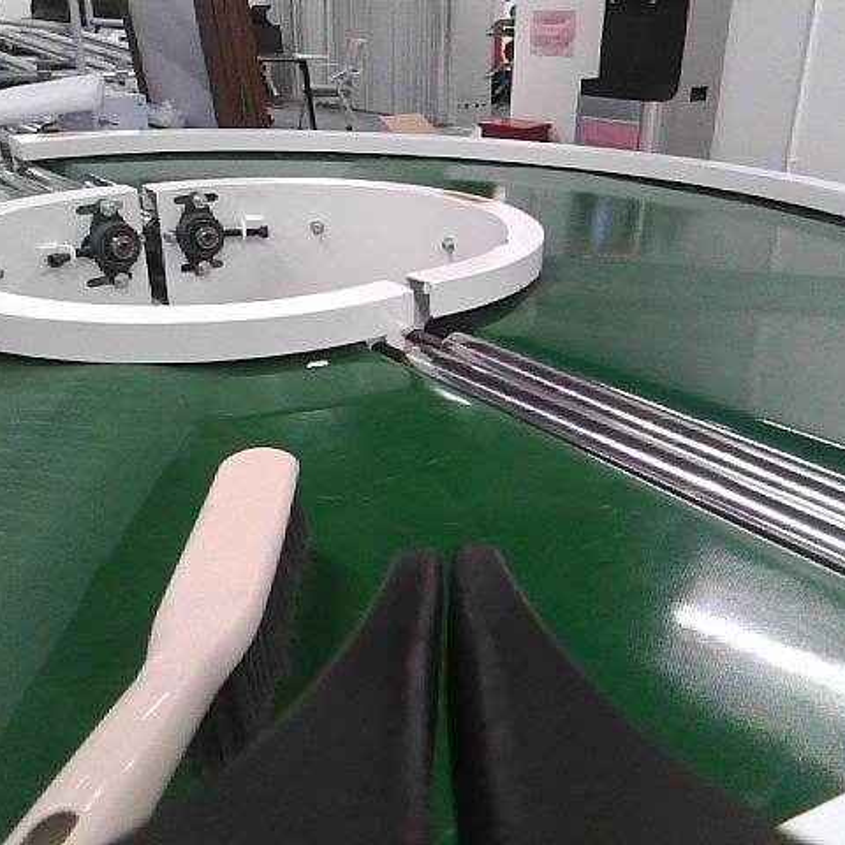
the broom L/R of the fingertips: Left.
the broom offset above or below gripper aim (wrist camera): Down by 10 cm.
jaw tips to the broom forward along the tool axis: 14 cm.
